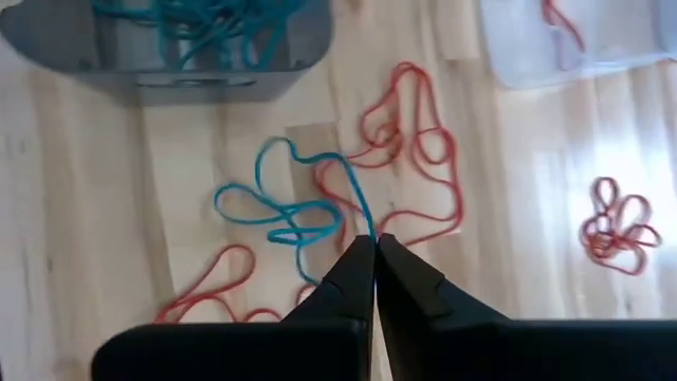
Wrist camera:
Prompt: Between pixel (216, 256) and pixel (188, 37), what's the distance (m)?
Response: About 0.146 m, straight-line.

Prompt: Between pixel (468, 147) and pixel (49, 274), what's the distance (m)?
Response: About 0.305 m, straight-line.

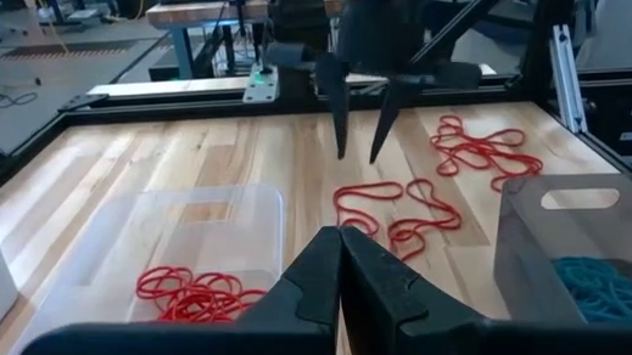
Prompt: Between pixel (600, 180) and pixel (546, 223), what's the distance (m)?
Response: About 0.050 m, straight-line.

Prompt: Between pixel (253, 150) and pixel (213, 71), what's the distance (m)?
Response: About 1.750 m, straight-line.

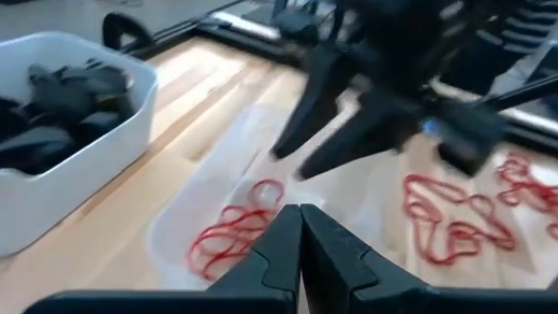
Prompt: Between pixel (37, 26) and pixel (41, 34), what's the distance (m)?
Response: About 2.865 m, straight-line.

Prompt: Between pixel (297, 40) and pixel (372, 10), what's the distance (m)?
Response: About 0.083 m, straight-line.

